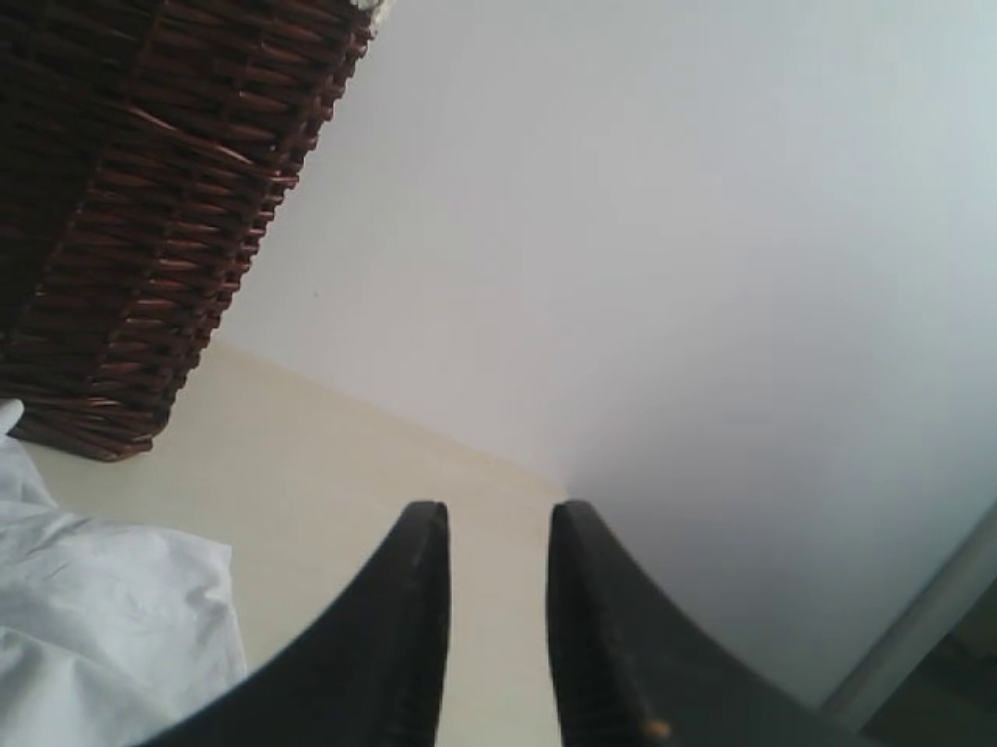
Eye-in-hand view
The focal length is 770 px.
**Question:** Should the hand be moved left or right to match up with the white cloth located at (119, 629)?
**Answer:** Left

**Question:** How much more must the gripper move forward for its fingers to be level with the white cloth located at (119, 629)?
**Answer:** 20 centimeters

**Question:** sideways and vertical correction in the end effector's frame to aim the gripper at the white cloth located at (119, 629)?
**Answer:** 18 centimeters left; 18 centimeters down

